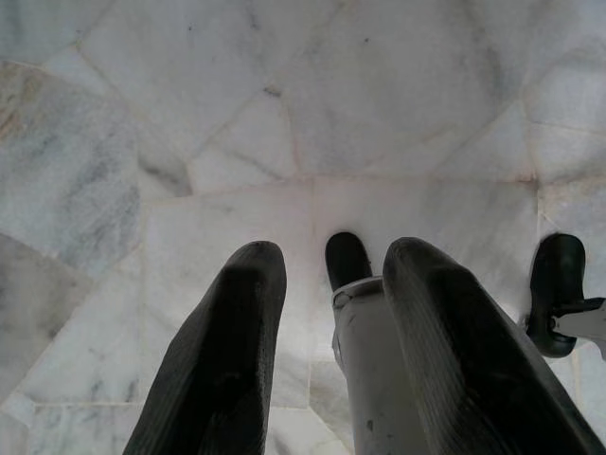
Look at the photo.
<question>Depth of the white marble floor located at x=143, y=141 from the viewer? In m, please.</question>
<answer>0.702 m.</answer>
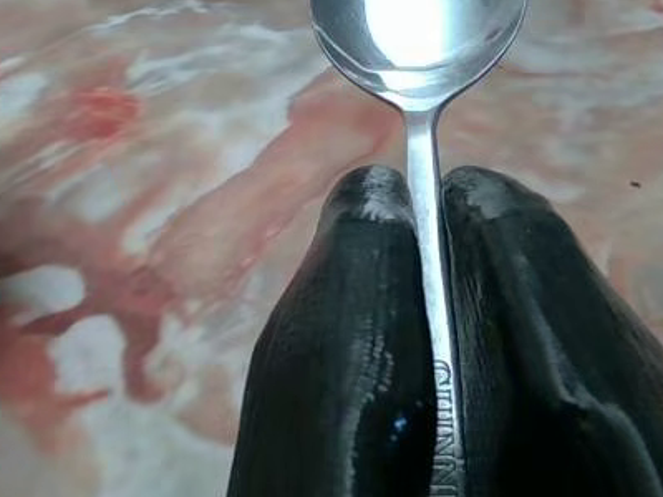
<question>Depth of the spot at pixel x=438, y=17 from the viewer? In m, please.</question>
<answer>0.118 m.</answer>
